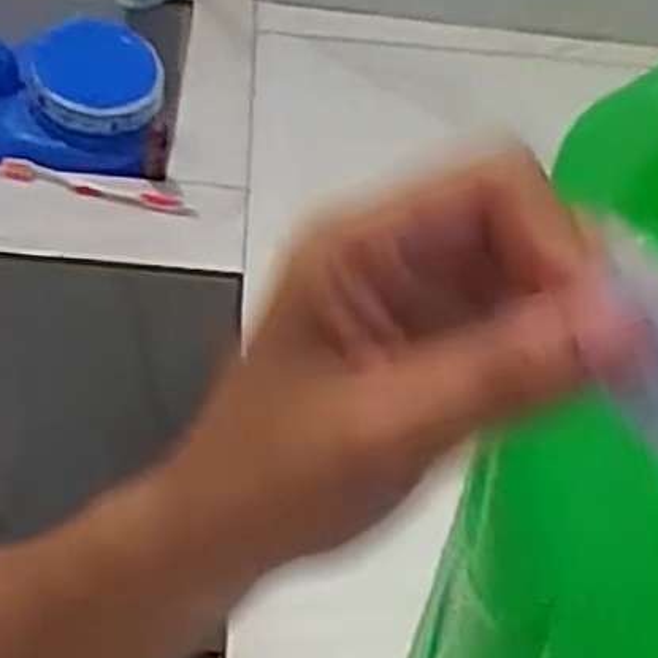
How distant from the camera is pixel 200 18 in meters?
1.292

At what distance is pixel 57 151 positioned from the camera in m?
1.022

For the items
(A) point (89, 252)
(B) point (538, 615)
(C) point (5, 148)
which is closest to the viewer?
(B) point (538, 615)

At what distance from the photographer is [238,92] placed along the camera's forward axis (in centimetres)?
127.4

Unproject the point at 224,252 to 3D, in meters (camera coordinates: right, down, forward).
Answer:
(-0.085, -0.062, 0.927)

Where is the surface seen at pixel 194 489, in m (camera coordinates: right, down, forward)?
(-0.030, 0.036, 0.250)

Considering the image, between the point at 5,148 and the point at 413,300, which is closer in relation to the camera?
the point at 413,300

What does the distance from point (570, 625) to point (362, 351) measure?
0.552 feet

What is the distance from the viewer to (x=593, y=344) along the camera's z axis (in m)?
0.209

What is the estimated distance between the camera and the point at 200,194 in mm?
1007

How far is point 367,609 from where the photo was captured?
661 mm

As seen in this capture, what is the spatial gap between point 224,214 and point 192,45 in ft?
1.315

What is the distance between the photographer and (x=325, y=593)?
67.2 cm

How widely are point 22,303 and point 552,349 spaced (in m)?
0.802

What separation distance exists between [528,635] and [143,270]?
605mm

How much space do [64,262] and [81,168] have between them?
13.8cm

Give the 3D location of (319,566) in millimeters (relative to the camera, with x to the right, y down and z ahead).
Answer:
(-5, 143, 677)

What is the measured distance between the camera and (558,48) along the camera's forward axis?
1361 mm

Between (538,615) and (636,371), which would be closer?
(636,371)

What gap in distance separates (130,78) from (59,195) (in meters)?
0.136

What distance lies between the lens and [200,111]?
126.5 centimetres

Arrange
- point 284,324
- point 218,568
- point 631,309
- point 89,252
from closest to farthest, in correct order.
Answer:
1. point 631,309
2. point 284,324
3. point 218,568
4. point 89,252

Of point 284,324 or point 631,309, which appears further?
point 284,324
